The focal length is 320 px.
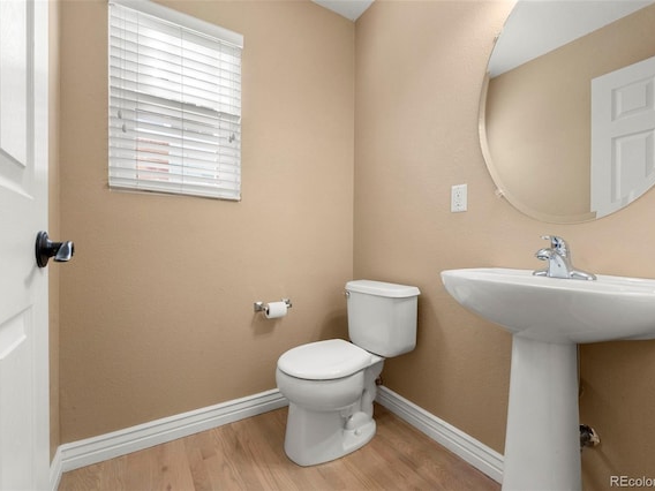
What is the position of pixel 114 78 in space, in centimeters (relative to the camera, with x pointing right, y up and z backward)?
(-92, 72, -135)

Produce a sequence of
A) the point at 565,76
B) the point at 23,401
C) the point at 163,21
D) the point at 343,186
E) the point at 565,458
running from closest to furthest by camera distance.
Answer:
the point at 23,401
the point at 565,458
the point at 565,76
the point at 163,21
the point at 343,186

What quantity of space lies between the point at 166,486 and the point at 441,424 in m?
1.19

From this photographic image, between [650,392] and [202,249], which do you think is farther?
[202,249]

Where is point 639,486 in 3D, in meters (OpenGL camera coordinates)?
(0.92, -0.71, -0.99)

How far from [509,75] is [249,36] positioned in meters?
1.27

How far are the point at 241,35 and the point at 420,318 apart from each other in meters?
1.72

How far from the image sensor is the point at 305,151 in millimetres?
1880

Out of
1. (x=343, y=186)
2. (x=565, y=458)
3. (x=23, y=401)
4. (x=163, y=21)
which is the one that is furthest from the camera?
(x=343, y=186)

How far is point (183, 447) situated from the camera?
4.70 feet

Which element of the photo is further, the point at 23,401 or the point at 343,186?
the point at 343,186

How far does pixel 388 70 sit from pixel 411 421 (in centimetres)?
189

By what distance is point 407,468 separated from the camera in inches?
53.0

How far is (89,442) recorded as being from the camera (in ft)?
4.28

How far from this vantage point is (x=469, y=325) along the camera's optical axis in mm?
1415

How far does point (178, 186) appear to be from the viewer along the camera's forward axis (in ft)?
4.90

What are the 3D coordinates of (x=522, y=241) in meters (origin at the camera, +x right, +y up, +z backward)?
(0.73, 0.02, -1.23)

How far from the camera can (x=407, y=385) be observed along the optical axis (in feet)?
5.63

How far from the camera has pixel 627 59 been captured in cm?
103

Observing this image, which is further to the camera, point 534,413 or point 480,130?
point 480,130

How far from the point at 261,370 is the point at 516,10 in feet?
6.45

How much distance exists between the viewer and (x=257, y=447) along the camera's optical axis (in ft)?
4.74

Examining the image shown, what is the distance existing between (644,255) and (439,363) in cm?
88
